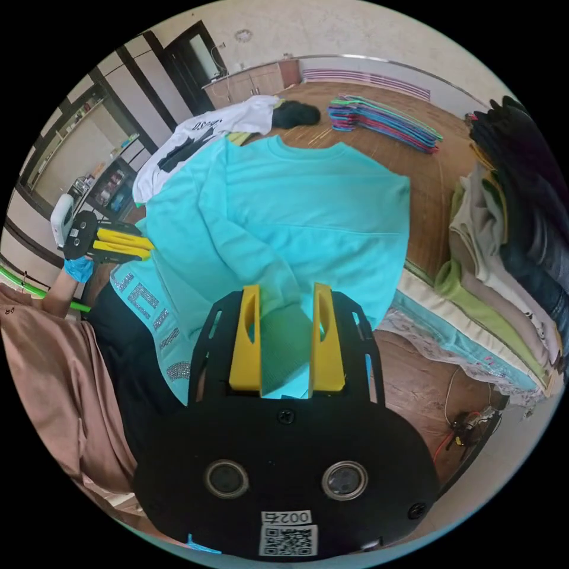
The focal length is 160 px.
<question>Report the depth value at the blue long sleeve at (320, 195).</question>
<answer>about 29.3 centimeters</answer>
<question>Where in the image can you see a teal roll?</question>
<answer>teal roll not found</answer>
